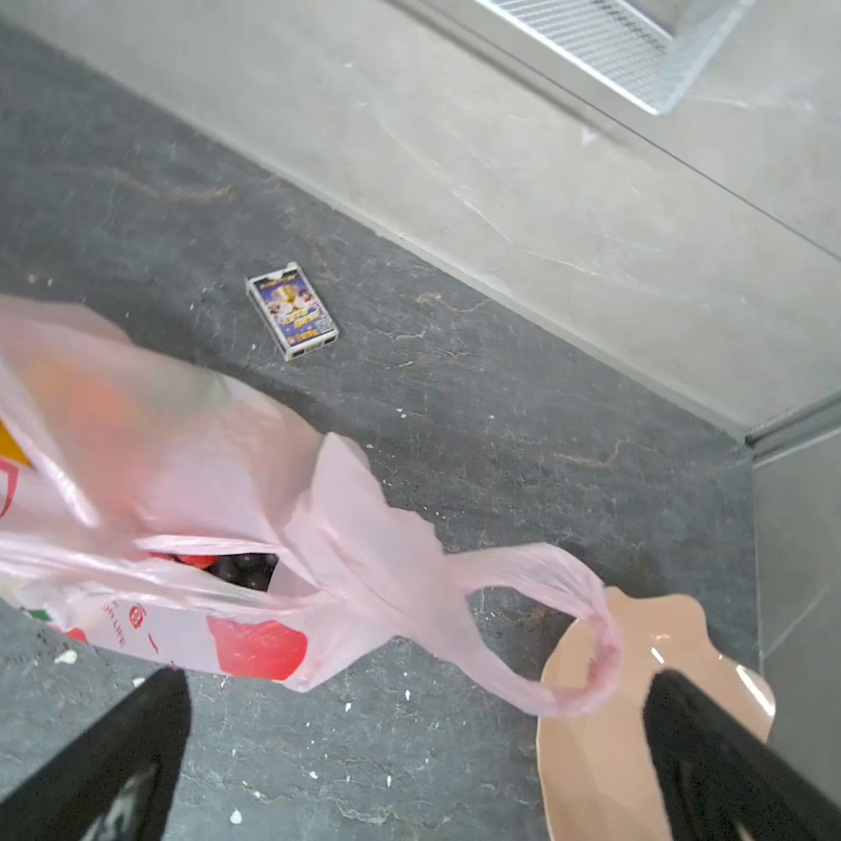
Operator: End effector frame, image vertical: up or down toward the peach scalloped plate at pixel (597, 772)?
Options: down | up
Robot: down
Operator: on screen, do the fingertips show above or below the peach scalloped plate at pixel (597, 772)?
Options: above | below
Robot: above
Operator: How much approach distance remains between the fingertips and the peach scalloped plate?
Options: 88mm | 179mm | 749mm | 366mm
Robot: 179mm
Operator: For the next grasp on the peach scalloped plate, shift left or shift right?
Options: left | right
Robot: right
